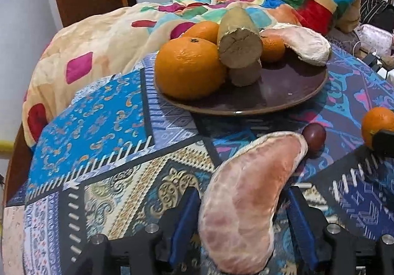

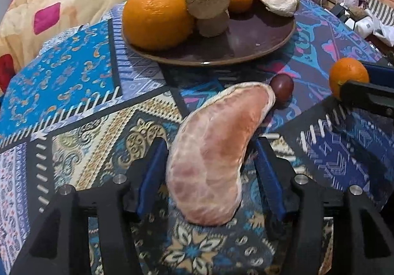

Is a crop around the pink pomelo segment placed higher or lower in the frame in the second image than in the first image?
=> higher
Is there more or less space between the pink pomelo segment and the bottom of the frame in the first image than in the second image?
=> less
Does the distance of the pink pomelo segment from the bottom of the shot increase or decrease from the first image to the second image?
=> increase
